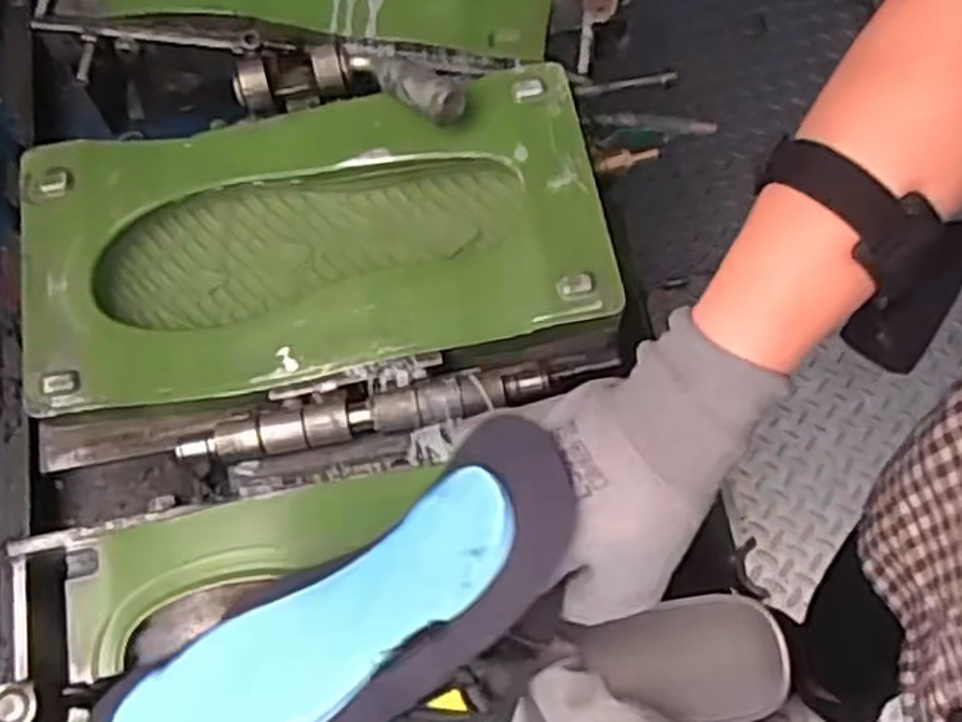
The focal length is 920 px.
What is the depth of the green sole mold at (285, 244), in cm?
60.0
